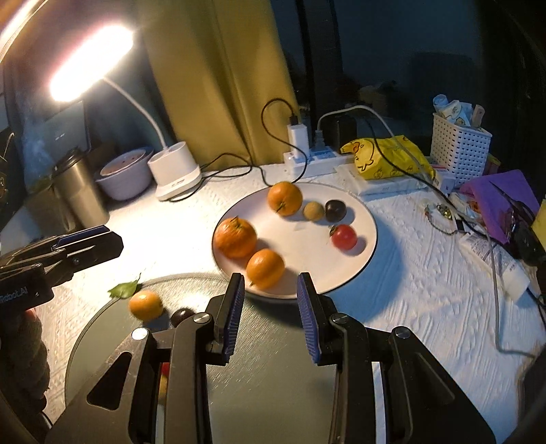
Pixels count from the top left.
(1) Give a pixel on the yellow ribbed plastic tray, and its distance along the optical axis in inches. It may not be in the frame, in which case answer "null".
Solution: null
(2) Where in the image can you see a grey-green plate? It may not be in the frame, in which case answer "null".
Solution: (273, 375)
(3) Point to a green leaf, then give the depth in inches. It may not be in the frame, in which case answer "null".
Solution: (124, 290), 8.2 inches
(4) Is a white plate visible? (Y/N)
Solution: Y
